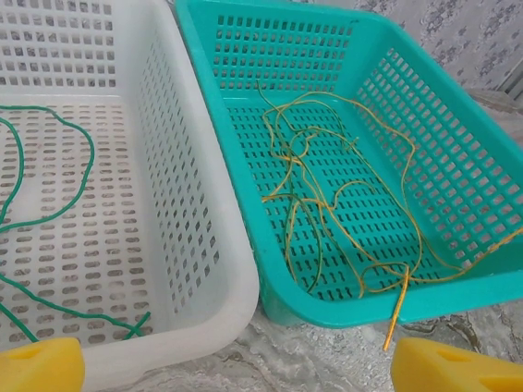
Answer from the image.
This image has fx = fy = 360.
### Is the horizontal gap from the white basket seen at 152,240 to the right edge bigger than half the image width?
Yes

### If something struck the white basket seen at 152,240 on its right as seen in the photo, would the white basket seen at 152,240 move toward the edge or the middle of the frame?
The edge

